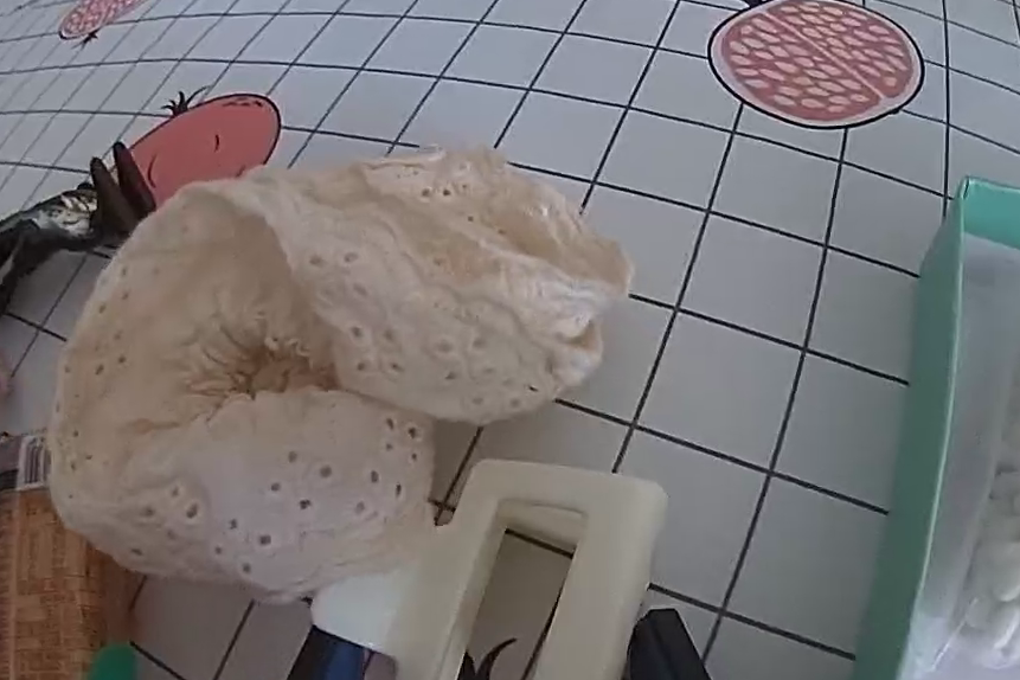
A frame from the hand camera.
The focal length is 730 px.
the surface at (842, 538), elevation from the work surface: 0cm.
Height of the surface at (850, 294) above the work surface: 0cm.
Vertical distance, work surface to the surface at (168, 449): 4cm.
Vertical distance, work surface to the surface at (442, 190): 4cm.
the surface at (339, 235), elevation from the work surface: 5cm.
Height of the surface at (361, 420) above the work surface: 4cm.
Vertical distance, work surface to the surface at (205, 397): 4cm.
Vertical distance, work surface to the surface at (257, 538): 3cm.
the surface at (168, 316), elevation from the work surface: 4cm.
